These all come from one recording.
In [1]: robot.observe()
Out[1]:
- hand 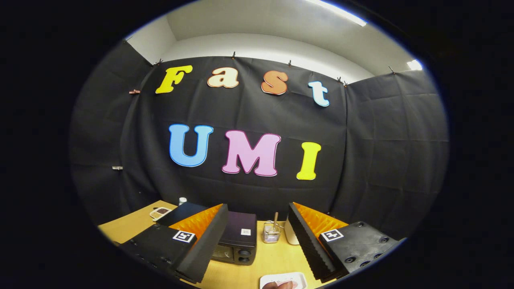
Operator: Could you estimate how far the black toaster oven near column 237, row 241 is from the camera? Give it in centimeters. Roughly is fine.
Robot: Depth: 28 cm.
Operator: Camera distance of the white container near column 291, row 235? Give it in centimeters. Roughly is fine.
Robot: Maybe 46 cm.
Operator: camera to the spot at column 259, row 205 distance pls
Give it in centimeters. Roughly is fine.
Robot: I'd estimate 81 cm.
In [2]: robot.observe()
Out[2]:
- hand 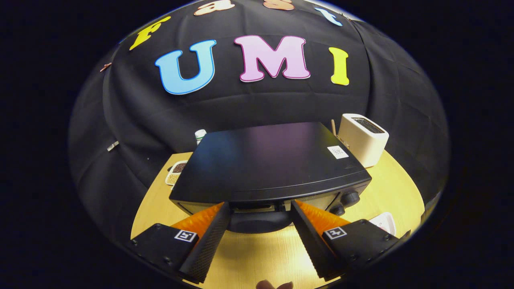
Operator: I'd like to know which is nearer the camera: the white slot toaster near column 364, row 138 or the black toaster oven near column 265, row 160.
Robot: The closer one is the black toaster oven.
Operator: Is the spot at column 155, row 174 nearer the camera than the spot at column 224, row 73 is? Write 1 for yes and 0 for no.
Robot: 0
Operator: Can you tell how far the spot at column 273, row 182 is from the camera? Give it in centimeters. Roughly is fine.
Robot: Roughly 17 cm from the viewpoint.
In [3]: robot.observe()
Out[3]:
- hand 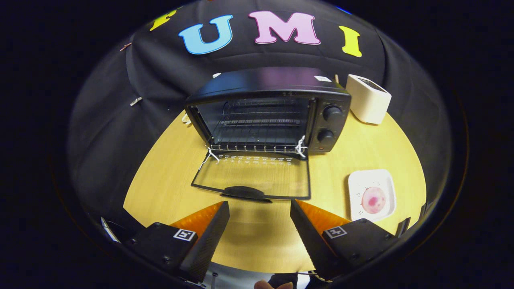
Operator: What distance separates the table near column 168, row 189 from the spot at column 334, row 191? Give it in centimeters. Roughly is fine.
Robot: I'd say 46 cm.
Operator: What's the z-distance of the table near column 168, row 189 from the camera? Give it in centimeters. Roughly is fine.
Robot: It's 32 cm away.
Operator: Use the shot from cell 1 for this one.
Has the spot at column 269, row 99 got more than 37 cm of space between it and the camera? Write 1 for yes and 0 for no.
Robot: 1
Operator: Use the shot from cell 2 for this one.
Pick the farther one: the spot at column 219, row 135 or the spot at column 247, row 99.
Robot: The spot at column 247, row 99 is more distant.
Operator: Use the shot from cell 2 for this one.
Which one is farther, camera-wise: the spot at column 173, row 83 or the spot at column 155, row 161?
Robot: The spot at column 155, row 161.
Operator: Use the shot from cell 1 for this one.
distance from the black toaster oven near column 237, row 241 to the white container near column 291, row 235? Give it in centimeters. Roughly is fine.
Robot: It comes to 32 cm.
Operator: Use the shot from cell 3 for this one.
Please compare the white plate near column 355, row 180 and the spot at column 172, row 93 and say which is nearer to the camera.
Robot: The white plate near column 355, row 180, I think.
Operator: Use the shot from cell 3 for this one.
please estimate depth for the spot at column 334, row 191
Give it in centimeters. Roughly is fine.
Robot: Depth: 25 cm.
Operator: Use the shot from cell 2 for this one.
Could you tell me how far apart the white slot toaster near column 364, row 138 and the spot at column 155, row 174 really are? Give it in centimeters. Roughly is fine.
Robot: It's about 101 cm.
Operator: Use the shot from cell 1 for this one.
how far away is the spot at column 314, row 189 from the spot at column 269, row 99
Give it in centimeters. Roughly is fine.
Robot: Best guess: 83 cm.
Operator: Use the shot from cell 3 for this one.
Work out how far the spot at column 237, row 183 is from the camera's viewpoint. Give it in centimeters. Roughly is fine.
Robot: Depth: 30 cm.
